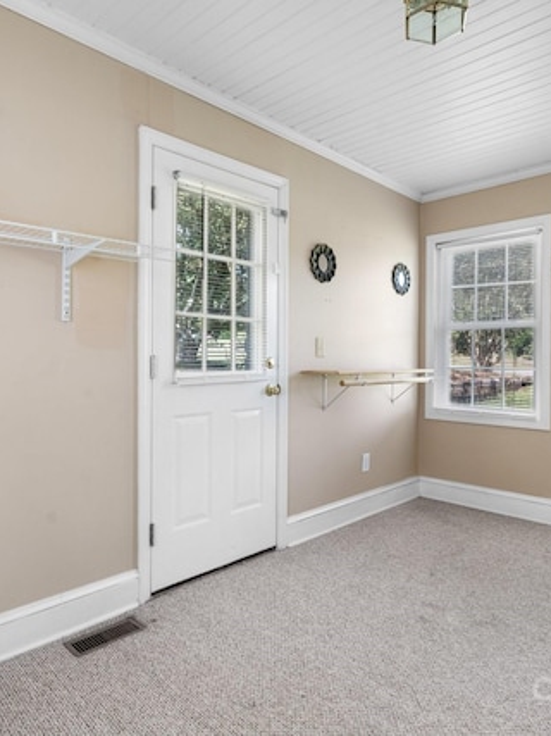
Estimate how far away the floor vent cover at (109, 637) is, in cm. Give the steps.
Opposite edges: (69, 650), (141, 622)
Actual span ≈ 31.4 cm
Apparent span = √((141 - 69)² + (650 - 622)²) = 77 px
Focal length ≈ 520 px
Distance from the camera = focal length × actual span / apparent span = 520 × 31.4 / 77 = 212.1 cm
